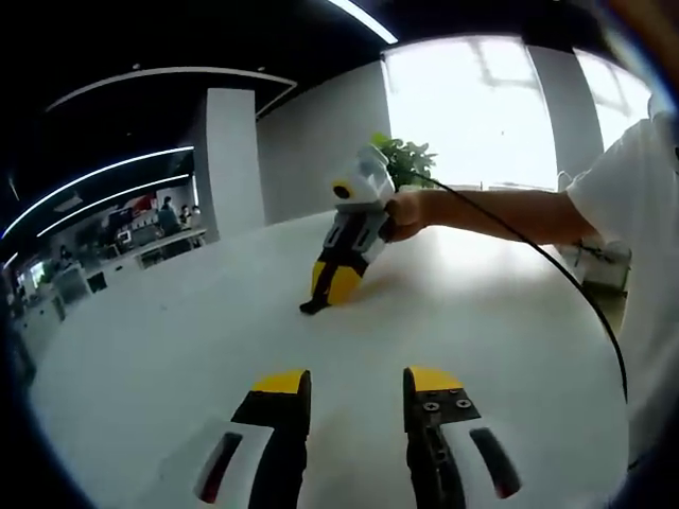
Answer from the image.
[request] Estimate how far from the lens the spot at (x=524, y=262) is. Report lengths in m.
[reply] 0.30 meters
[request] Distance between the spot at (x=442, y=150) and the spot at (x=524, y=262) please
Report lengths in m.
[reply] 2.04 meters
[request] delta depth the spot at (x=290, y=214) vs the spot at (x=320, y=402)? Report lengths in m.
[reply] 2.76 meters
[request] State how much farther from the camera the spot at (x=447, y=106) is than the spot at (x=229, y=356). Report lengths in m.
[reply] 1.45 meters
[request] depth of the spot at (x=334, y=79)
Report lengths in m.
[reply] 1.84 meters
[request] Find the distance between the spot at (x=442, y=150) and the camera. Report lengths in m.
[reply] 1.87 meters
[request] Length of the straight line joining the spot at (x=334, y=79) and the spot at (x=290, y=214)? Report lengths in m.
[reply] 1.85 meters
